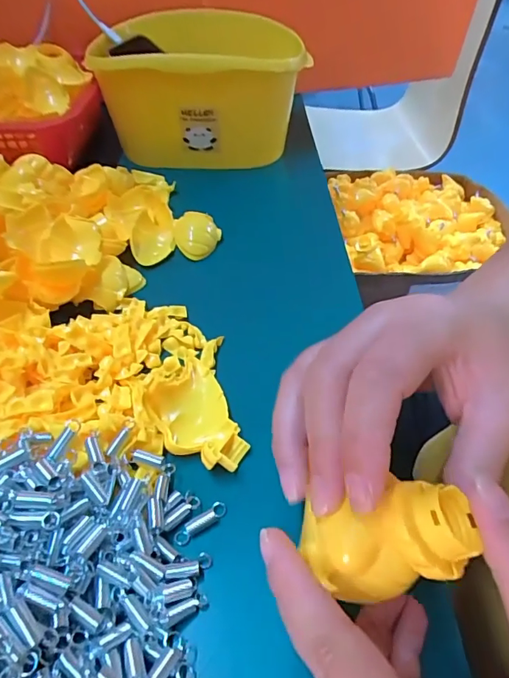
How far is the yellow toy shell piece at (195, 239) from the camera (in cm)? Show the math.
Endpoints: (196, 211), (196, 261)
Actual span ≈ 4.2 cm
Span in the image = 261 - 211 = 50 px
Focal length ≈ 460 px
Depth = focal length × actual span / span in the image = 460 × 4.2 / 50 = 38.6 cm
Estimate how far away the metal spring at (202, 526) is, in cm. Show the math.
Endpoints: (174, 542), (224, 505)
Actual span ≈ 3.1 cm
Span in the image = √((224 - 174)² + (542 - 505)²) = 62 px
Depth = focal length × actual span / span in the image = 460 × 3.1 / 62 = 23.0 cm
